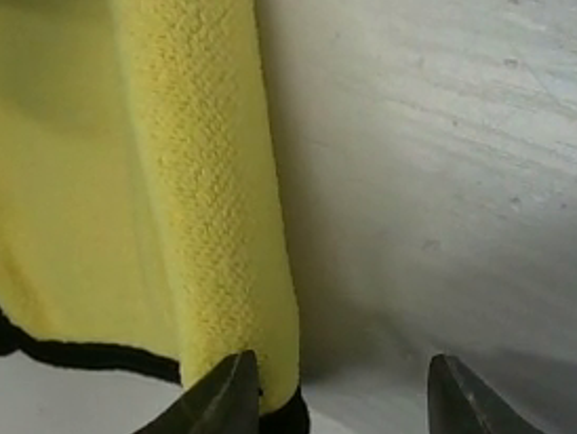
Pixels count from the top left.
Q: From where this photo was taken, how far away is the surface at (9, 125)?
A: Roughly 0.216m from the viewpoint.
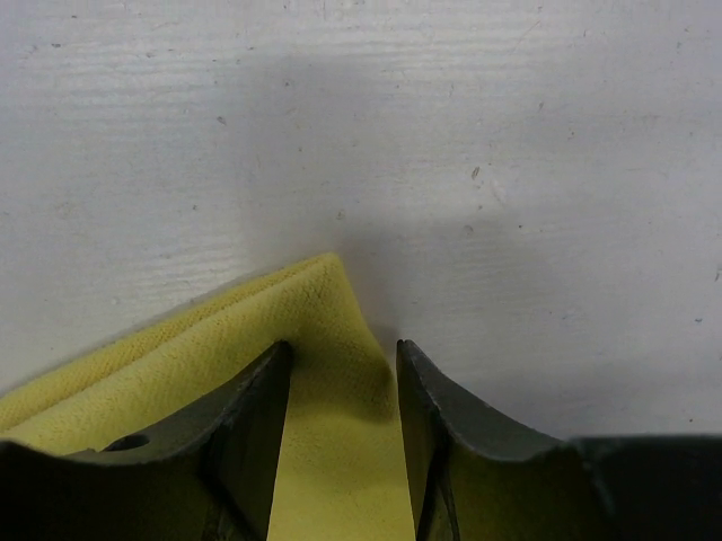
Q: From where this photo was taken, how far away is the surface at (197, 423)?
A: Roughly 0.081m from the viewpoint.
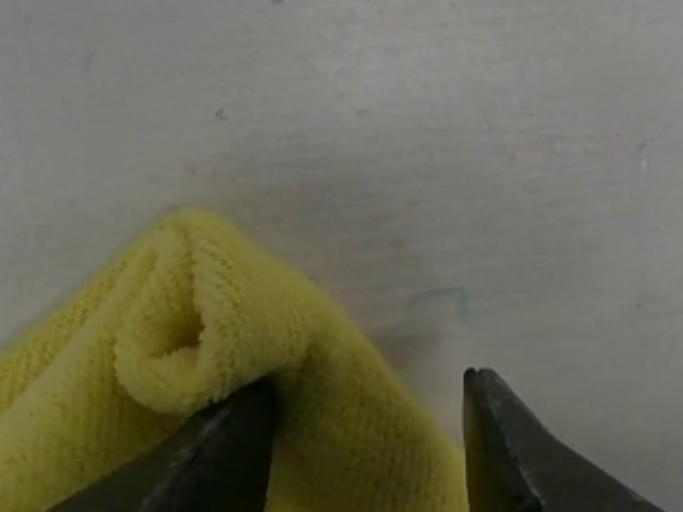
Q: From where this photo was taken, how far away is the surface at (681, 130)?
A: Roughly 0.162m from the viewpoint.
